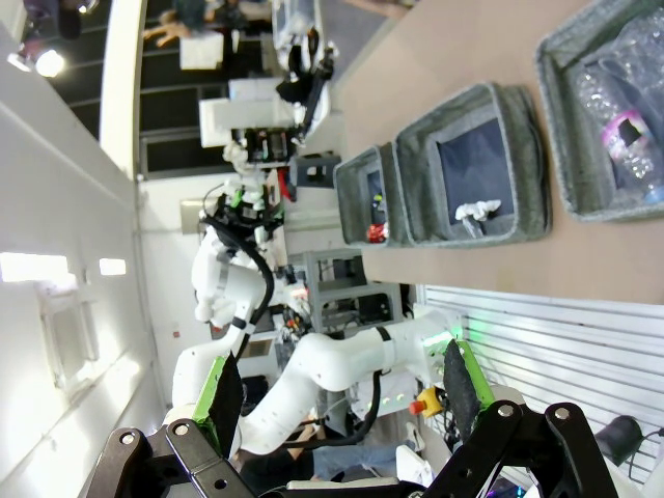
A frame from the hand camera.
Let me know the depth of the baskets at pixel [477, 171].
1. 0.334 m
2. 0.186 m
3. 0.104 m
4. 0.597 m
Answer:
4
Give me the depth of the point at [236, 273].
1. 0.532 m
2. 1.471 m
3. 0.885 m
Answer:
3
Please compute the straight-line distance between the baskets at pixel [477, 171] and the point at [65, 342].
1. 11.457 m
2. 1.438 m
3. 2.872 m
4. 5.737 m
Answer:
3
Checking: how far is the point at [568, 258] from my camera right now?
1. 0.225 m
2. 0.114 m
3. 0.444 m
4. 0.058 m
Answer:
3
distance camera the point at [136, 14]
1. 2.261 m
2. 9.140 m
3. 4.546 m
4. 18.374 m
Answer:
3
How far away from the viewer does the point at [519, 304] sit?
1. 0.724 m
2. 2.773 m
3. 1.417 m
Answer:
1
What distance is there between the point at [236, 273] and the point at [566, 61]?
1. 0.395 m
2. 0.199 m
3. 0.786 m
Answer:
3
